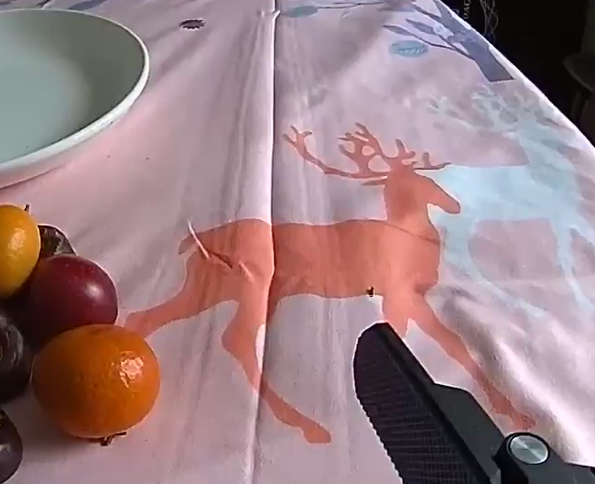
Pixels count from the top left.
Q: what depth is pixel (96,169) at
I need it in cm. Just the number.
A: 32.1
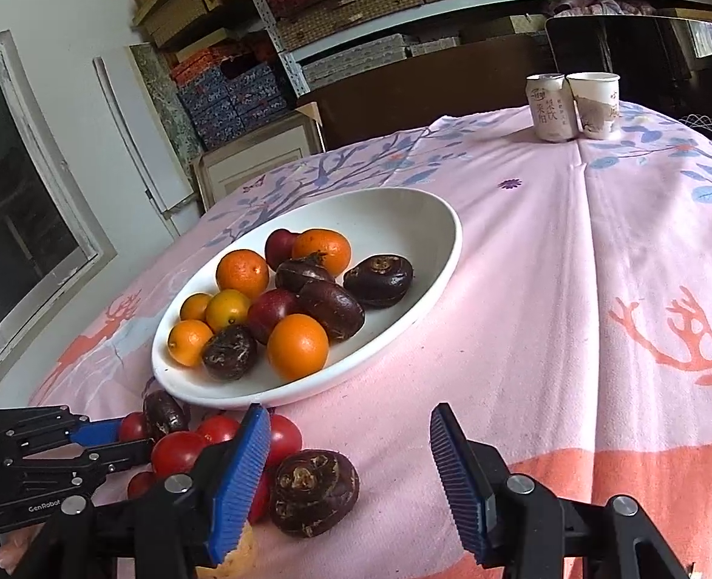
Q: what depth is pixel (191,134) at
I need it in cm. Just the number.
A: 158.8
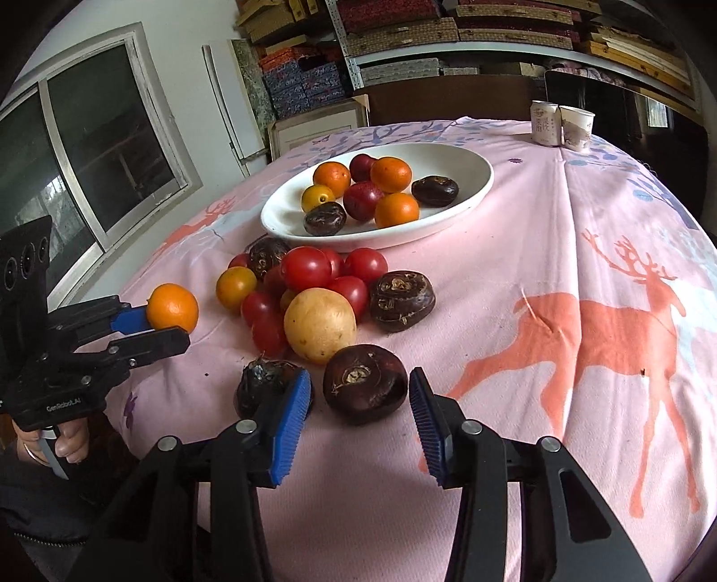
Q: what depth is pixel (255,430) at
I need it in cm. Just the number.
A: 7.7
